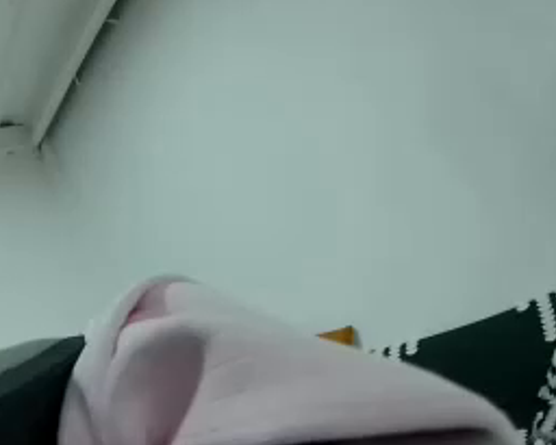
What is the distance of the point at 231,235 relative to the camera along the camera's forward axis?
1781mm

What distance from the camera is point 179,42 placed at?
1649mm

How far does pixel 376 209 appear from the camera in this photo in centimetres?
143.0

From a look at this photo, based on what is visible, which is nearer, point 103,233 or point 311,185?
point 311,185

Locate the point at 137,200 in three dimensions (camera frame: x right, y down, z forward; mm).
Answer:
(-911, -137, 2061)

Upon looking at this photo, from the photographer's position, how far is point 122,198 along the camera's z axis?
213.0 centimetres

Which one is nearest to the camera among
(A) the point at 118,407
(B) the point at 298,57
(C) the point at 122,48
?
(A) the point at 118,407

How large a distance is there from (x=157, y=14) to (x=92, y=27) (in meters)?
0.501

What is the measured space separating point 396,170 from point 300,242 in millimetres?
517

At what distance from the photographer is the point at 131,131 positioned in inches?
77.49

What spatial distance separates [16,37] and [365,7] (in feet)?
6.973

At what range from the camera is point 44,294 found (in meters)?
2.107

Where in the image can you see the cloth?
[216,391]

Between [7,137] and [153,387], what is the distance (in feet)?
10.714

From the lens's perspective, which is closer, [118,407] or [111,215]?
[118,407]

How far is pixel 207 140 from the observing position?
5.644ft

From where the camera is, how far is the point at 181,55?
1.667 meters

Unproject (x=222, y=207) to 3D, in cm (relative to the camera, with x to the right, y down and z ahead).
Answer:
(-28.6, -7.9, 177.0)
